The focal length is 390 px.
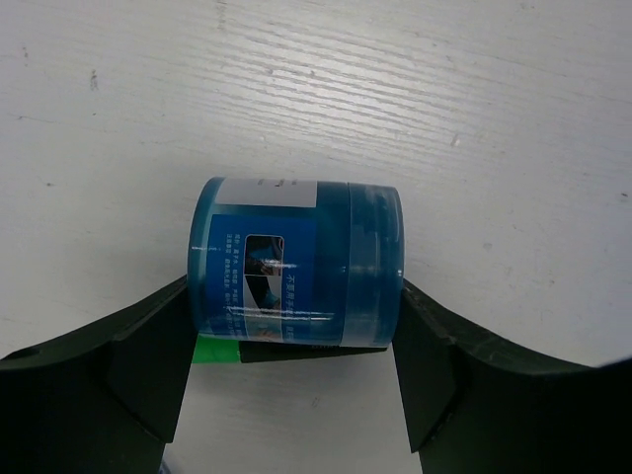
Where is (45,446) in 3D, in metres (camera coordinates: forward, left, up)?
(0.065, 0.045, -0.035)

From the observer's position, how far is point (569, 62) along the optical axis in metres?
0.175

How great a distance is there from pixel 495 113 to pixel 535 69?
0.084 ft

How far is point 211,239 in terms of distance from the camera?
13.1 centimetres

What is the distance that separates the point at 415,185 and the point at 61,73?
17.1 cm

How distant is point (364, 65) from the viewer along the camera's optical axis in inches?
6.86

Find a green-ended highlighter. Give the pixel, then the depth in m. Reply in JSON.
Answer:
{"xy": [217, 349], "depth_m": 0.189}

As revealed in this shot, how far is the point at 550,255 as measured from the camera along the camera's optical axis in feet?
0.638

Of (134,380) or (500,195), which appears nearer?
(134,380)

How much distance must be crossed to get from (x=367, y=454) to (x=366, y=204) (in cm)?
15.8

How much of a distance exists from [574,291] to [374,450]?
138 millimetres

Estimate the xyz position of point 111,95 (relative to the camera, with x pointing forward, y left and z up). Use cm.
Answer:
(17.6, 9.0, 6.7)

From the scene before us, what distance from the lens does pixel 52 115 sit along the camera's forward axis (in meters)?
0.177

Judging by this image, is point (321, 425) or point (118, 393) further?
point (321, 425)

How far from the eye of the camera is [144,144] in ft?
0.593

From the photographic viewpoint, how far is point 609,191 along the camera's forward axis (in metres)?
0.188

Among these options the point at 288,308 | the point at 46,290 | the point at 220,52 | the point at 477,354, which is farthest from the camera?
the point at 46,290

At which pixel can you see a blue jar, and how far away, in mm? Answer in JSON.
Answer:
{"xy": [296, 262], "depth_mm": 129}

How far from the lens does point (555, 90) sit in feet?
0.582
